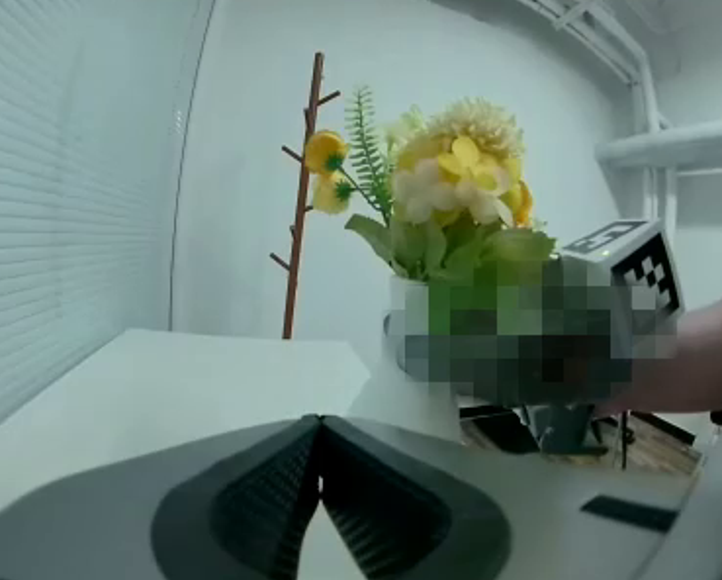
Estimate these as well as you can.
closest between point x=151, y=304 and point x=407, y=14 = point x=151, y=304
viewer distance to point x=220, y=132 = 1.3 m
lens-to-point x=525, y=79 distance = 1.7 m
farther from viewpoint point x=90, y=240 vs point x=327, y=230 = point x=327, y=230
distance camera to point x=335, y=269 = 1.6 m
